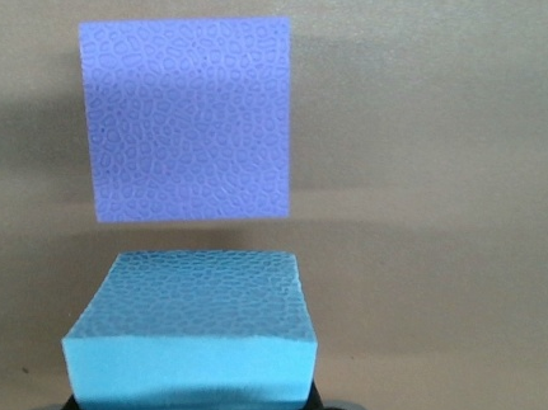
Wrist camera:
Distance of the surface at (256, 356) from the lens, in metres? ~0.116 m
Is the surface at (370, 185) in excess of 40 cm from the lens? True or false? False
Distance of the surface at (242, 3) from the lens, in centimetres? ~19.1 cm
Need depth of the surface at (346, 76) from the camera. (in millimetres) ~202 mm
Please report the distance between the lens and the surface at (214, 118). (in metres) ~0.145 m
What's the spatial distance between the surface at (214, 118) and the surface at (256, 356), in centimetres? ~6.9 cm
